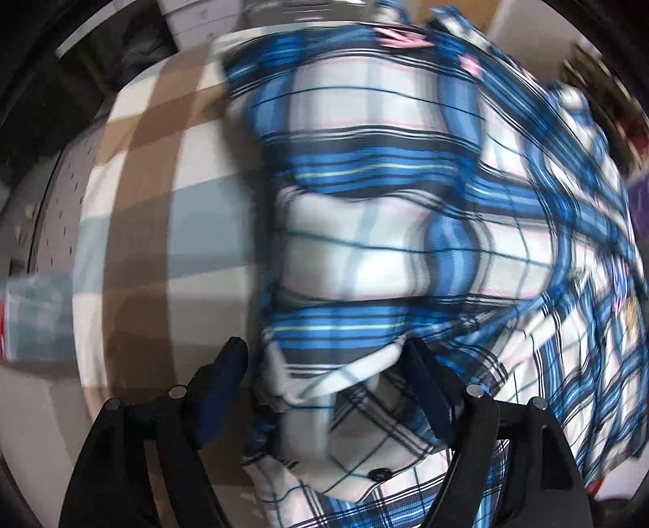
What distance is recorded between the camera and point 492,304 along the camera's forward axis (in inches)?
3.50

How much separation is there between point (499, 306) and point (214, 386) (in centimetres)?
11.6

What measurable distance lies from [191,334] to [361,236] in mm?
75

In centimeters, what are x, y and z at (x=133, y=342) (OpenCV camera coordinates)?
(-8.6, 2.9, 8.5)

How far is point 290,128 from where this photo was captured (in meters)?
0.085

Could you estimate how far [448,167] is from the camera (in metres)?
0.088

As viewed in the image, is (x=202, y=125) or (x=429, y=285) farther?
(x=202, y=125)

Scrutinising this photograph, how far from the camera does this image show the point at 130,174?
10.3 cm

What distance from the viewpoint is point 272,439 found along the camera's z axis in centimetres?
8.4

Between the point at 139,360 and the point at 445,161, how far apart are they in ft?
0.516

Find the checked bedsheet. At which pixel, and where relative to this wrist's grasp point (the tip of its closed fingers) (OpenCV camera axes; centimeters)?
(154, 211), offset (-8.2, -6.6, -3.2)

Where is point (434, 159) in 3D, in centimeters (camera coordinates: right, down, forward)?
(4.4, -4.7, 8.6)

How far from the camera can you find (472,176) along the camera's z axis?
91mm

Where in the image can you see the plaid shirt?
(365, 244)

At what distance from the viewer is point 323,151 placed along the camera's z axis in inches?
3.33

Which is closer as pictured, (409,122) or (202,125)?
(409,122)

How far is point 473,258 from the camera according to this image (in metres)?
0.085

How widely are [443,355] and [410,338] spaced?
0.059 feet

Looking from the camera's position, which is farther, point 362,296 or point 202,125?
point 202,125
